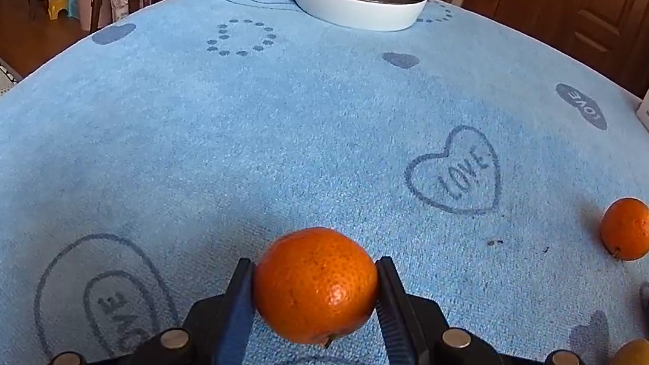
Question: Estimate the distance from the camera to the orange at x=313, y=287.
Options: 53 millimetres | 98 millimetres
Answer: 98 millimetres

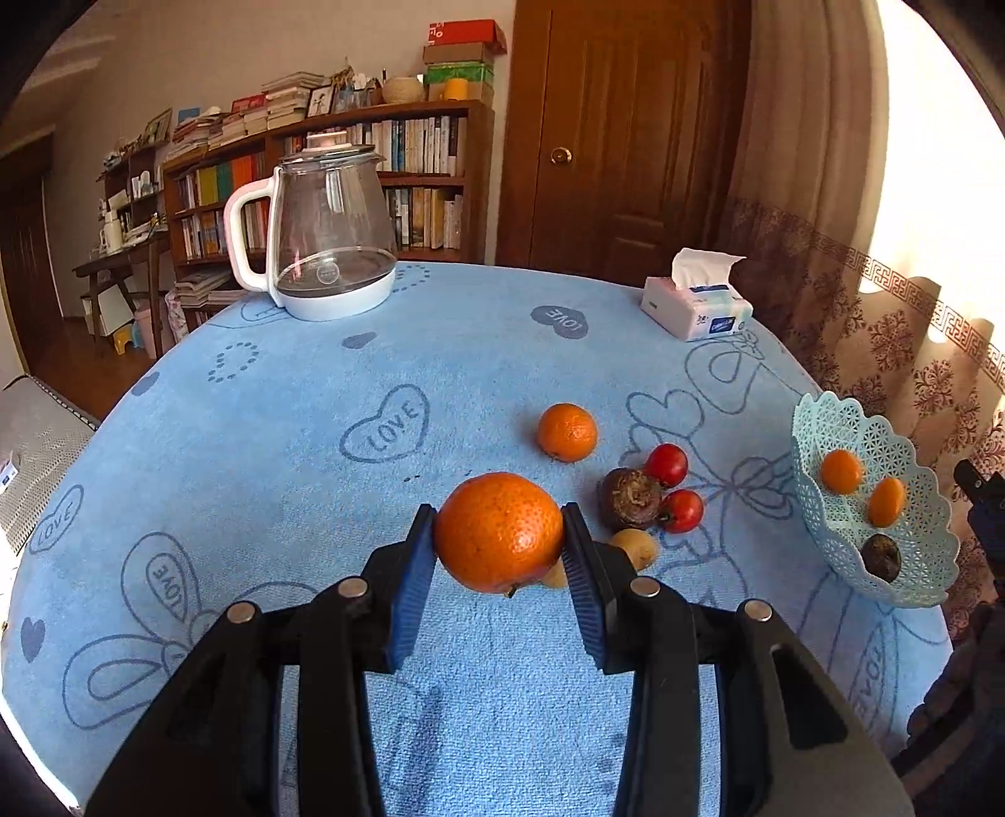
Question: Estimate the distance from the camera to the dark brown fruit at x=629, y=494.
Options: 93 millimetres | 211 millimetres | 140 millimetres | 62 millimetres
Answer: 211 millimetres

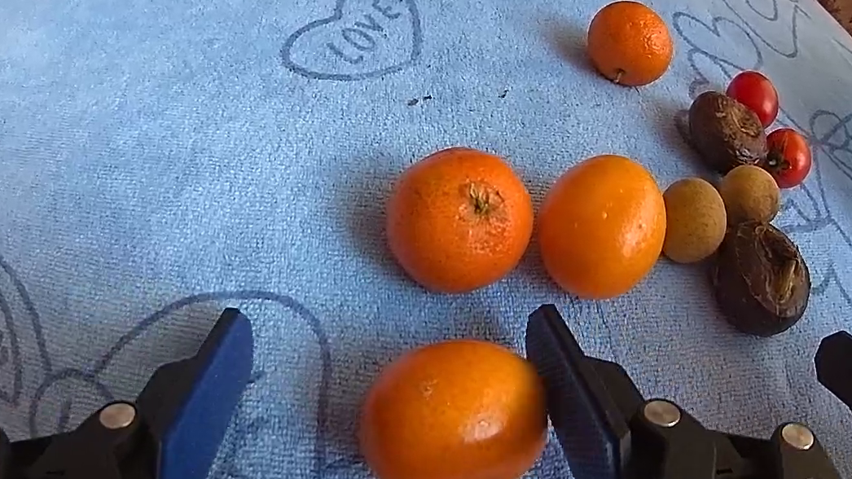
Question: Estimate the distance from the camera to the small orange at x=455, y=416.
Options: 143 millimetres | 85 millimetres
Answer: 85 millimetres

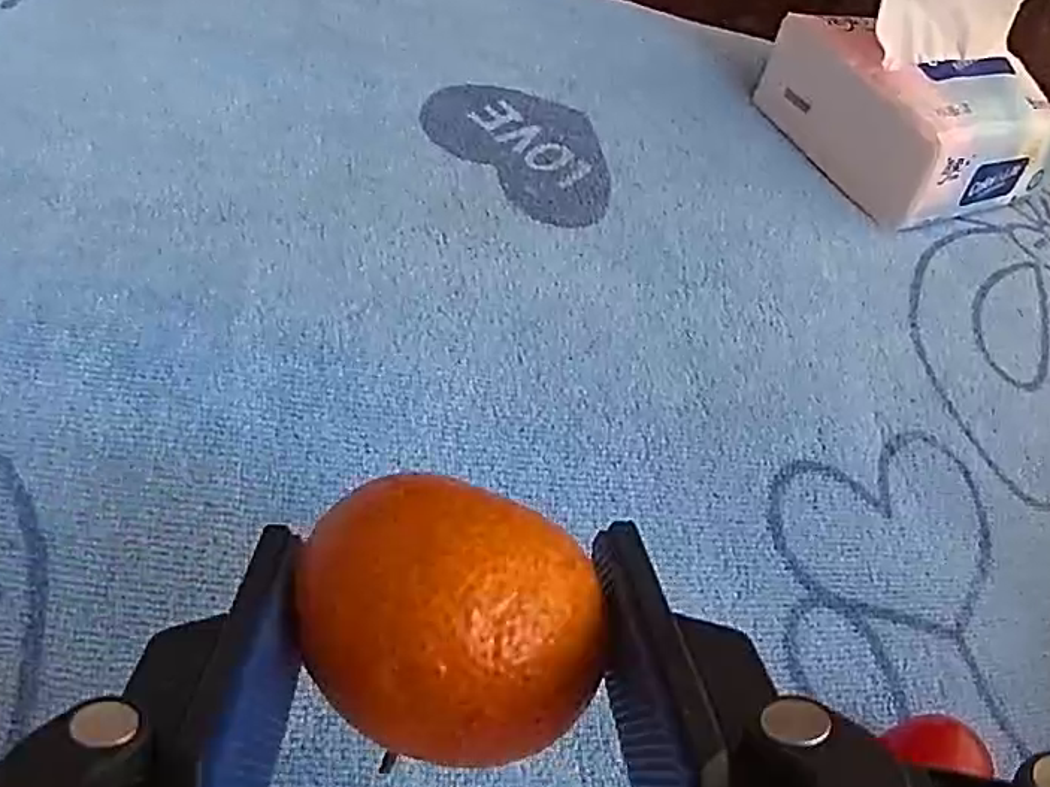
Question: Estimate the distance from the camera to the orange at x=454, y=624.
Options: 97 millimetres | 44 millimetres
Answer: 97 millimetres

